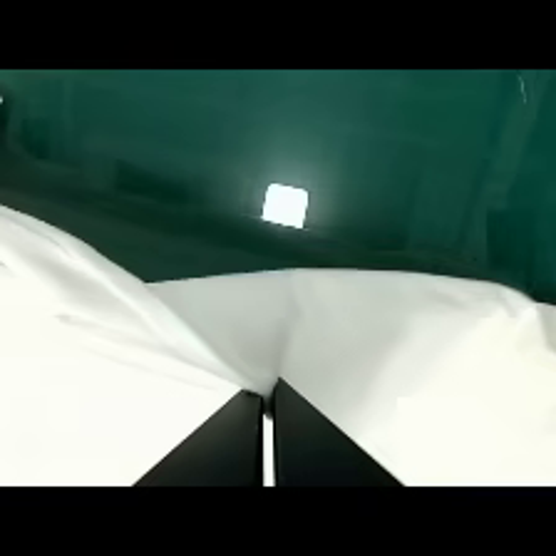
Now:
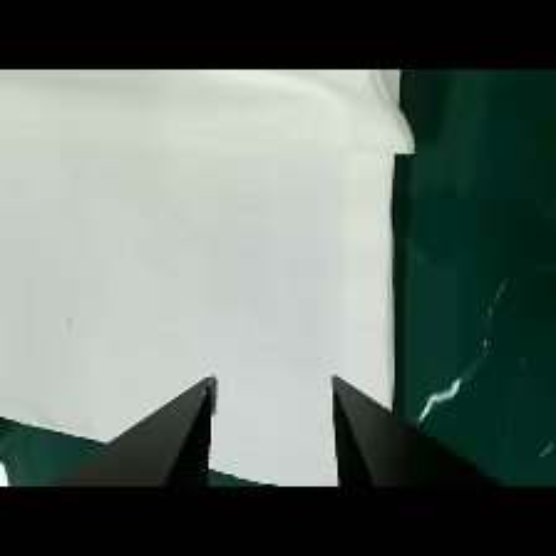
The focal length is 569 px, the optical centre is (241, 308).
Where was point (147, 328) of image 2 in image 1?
out of view
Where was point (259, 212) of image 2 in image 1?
out of view
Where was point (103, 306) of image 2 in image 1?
out of view
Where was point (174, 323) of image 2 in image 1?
out of view
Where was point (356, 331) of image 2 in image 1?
out of view
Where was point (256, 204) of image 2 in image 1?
out of view
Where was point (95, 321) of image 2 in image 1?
out of view
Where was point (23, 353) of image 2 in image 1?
out of view
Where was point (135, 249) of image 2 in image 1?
out of view
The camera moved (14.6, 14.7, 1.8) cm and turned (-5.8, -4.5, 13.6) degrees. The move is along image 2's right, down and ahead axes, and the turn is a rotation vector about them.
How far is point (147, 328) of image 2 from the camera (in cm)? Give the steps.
In image 1: out of view, so can't triangulate
Depth by eye ≈ 33.6 cm
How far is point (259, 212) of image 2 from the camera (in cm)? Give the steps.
In image 1: out of view, so can't triangulate
Depth by eye ≈ 28.6 cm
